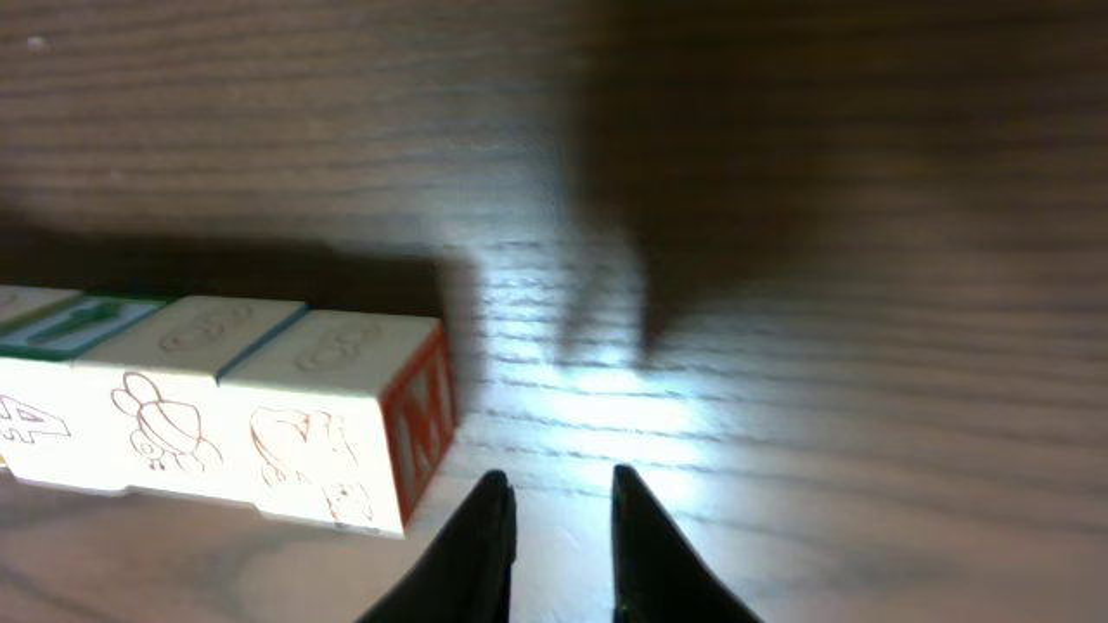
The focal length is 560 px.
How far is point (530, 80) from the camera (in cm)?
9.2
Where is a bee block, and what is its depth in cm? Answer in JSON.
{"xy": [340, 400], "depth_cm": 9.1}
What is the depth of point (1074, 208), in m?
0.084
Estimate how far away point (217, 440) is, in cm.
9.9
